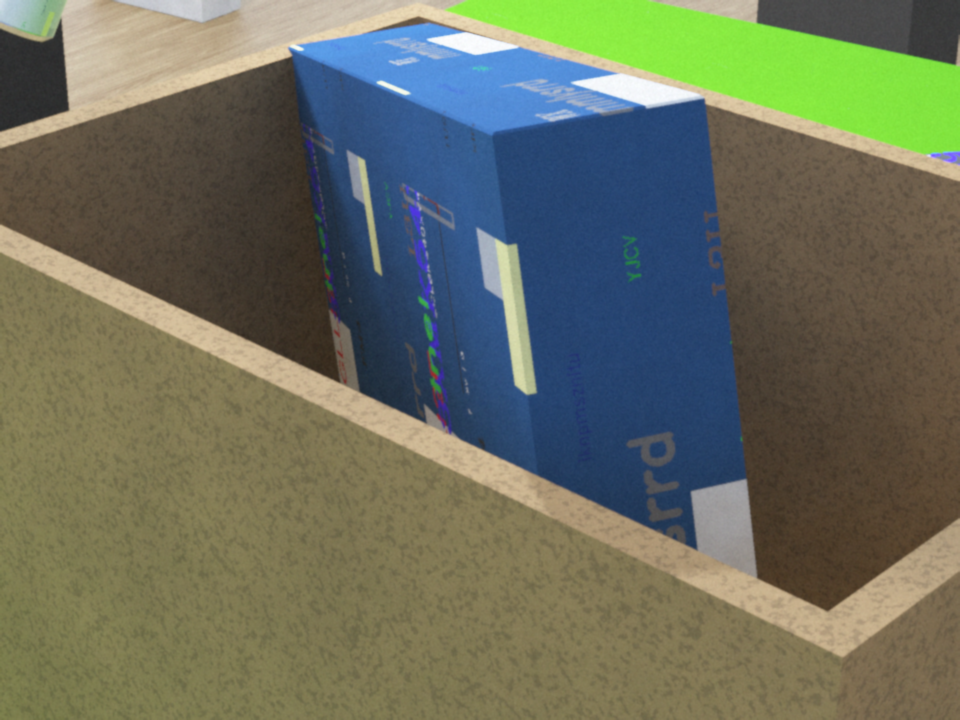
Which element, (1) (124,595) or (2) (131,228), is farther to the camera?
(2) (131,228)

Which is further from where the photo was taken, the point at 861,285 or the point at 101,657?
the point at 861,285

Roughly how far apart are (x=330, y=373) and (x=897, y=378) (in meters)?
0.244

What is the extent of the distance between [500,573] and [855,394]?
26.3 cm

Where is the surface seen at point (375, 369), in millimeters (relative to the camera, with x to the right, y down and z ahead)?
(-37, 3, 742)

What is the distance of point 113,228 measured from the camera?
2.443 ft

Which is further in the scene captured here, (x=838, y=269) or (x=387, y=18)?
(x=387, y=18)

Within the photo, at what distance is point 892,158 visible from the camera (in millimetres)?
696

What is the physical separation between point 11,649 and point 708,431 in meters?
0.276

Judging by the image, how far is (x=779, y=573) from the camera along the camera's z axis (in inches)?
31.19

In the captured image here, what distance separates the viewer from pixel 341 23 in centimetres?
407.5

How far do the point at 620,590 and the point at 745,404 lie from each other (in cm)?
30.2

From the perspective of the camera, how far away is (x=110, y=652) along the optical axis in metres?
0.657

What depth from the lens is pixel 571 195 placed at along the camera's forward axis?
52.5 centimetres

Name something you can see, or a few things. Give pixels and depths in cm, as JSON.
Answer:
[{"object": "box", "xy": [532, 267], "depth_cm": 52.7}]

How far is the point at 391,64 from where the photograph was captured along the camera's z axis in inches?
27.00

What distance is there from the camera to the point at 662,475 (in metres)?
0.548

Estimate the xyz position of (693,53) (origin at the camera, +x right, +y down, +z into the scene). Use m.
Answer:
(0.149, -0.214, 1.465)
